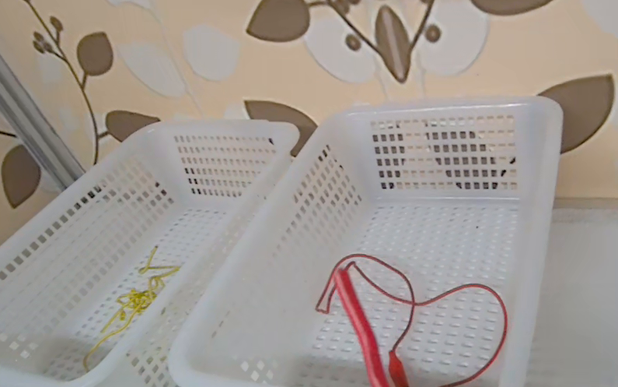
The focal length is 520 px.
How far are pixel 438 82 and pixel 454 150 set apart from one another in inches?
2.73

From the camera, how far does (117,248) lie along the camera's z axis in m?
0.704

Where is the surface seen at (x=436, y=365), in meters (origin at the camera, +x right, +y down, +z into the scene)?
(0.110, 0.137, 0.423)

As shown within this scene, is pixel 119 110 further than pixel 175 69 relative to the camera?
Yes

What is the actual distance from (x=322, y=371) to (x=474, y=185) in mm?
250

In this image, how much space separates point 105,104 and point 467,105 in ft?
1.708

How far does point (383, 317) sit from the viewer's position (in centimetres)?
48.7

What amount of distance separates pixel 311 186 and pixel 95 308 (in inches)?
11.83

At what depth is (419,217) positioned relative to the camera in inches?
22.67

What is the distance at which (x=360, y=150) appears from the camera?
60.9 cm

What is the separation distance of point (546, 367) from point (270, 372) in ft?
0.779

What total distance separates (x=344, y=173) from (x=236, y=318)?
0.218m

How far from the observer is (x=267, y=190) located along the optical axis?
1.849 feet

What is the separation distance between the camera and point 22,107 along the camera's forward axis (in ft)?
2.853

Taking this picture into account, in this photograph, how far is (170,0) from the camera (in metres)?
0.643

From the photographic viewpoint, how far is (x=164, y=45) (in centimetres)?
68.9

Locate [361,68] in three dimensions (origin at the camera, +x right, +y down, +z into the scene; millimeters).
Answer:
(62, -126, 579)

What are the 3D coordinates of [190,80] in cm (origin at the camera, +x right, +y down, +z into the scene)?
(-13.8, -12.9, 70.5)

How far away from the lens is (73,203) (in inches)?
26.56

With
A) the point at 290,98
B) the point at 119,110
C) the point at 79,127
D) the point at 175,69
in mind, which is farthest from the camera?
the point at 79,127

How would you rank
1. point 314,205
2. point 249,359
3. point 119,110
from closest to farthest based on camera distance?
point 249,359, point 314,205, point 119,110

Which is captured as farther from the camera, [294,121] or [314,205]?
[294,121]

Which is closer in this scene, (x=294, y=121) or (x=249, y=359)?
(x=249, y=359)
